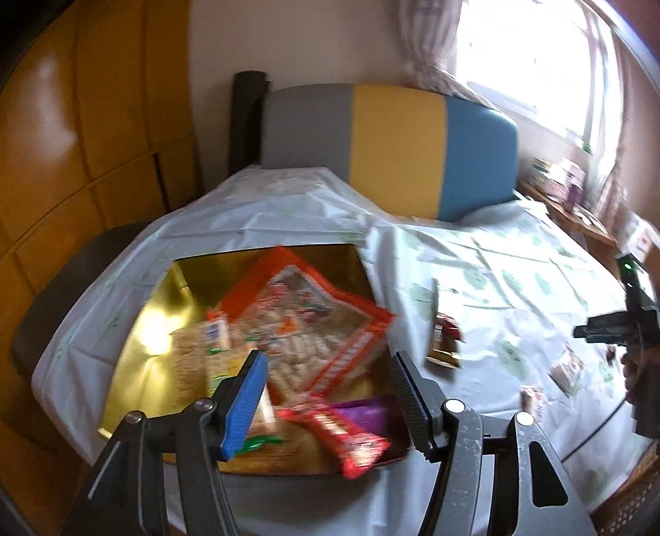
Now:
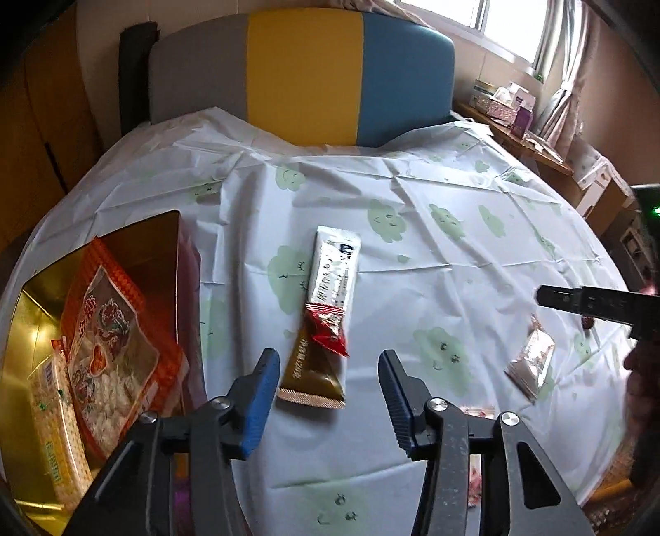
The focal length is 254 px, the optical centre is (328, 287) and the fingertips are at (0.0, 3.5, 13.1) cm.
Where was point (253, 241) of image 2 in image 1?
[398, 276]
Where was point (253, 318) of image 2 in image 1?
[405, 318]
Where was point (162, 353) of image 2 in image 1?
[375, 318]
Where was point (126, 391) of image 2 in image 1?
[328, 344]
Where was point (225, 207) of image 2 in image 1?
[372, 251]
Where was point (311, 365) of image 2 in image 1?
[443, 346]
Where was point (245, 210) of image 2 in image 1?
[388, 256]
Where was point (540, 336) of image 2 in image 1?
[571, 355]
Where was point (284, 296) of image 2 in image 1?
[420, 311]
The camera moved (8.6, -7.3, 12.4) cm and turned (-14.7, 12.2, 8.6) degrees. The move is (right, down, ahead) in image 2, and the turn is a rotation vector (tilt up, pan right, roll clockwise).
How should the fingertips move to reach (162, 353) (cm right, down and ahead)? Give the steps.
In image 1: (375, 318)
Lens distortion: too large to triangulate
Depth ≈ 11.8 cm
Right of the camera ≈ -9.3 cm
Down from the camera ≈ 3.7 cm
From the fingertips = (right, down, depth) - fingertips = (-9.3, 3.7, 11.8) - (0.0, 3.5, 13.1) = (-9.3, 0.2, -1.3) cm
Between the fingers? no
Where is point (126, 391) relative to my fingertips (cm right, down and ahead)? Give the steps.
In image 1: (328, 344)
Lens distortion: too large to triangulate
Depth ≈ 11.7 cm
Right of the camera ≈ -13.3 cm
Down from the camera ≈ 6.9 cm
From the fingertips = (right, down, depth) - fingertips = (-13.3, 6.9, 11.7) - (0.0, 3.5, 13.1) = (-13.3, 3.4, -1.4) cm
Between the fingers? no
